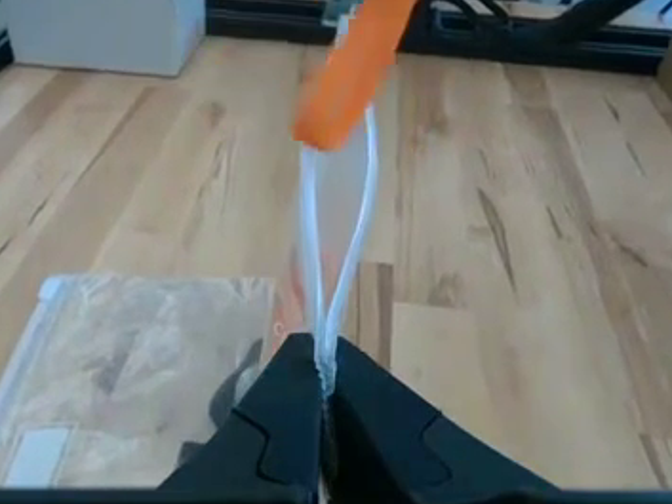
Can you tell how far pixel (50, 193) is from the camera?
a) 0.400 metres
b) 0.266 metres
a
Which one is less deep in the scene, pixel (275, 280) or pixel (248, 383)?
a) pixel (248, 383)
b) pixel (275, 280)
a
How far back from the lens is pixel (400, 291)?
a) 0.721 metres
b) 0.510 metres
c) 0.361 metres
c
